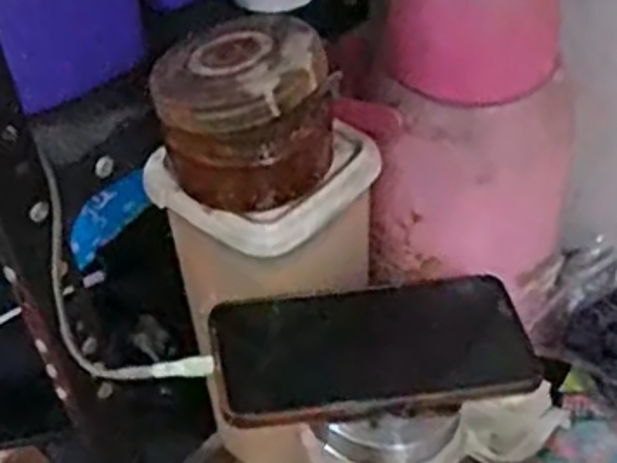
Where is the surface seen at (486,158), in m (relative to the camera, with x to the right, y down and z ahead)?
(0.095, -0.039, 0.524)

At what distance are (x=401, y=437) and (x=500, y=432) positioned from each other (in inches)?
4.42

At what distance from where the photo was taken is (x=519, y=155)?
522 mm

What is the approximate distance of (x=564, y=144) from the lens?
554mm

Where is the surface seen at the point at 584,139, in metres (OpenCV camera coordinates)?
(0.172, -0.057, 0.613)

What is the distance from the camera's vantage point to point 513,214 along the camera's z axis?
0.55 metres

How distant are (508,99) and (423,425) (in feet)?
0.56

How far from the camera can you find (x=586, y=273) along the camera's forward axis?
0.61 meters

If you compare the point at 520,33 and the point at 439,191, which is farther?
the point at 439,191

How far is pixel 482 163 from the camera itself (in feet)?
1.73

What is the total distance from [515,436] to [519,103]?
205 mm

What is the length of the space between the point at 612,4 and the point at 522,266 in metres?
0.16

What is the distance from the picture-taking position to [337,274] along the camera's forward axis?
0.59m

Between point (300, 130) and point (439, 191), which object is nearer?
point (300, 130)

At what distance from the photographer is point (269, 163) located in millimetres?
478

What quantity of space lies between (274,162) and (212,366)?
0.370ft

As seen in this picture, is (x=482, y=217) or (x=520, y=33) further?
(x=482, y=217)

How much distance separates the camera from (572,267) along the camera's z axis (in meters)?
0.61

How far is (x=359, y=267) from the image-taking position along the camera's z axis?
1.959ft

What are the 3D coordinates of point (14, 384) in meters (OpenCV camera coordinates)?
(-0.259, 0.135, 0.848)

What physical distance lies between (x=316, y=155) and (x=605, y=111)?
0.20 metres
